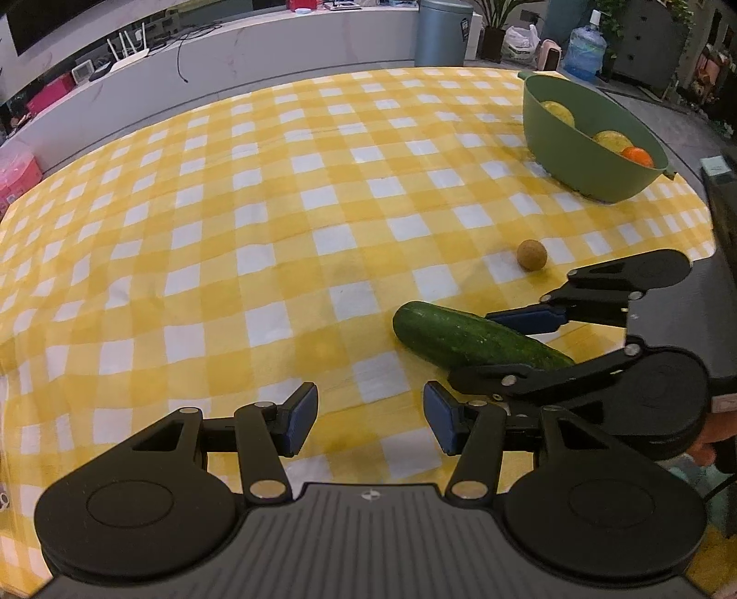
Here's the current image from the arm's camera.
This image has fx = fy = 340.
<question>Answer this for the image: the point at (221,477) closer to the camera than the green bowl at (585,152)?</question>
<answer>Yes.</answer>
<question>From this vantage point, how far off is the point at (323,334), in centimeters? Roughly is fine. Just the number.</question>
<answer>22</answer>
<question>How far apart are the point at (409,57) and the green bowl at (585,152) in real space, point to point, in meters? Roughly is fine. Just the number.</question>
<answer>1.64</answer>
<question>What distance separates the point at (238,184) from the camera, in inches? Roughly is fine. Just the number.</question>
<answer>12</answer>
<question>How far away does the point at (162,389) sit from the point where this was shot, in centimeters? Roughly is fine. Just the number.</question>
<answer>20</answer>
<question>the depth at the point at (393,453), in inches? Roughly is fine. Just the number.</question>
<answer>7</answer>
